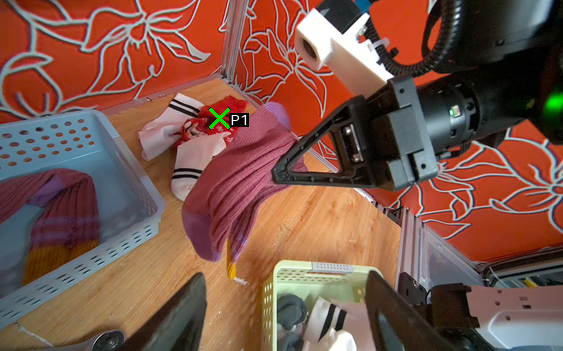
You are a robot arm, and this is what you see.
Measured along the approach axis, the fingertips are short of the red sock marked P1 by 0.410 m.
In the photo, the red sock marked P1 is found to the left of the gripper.
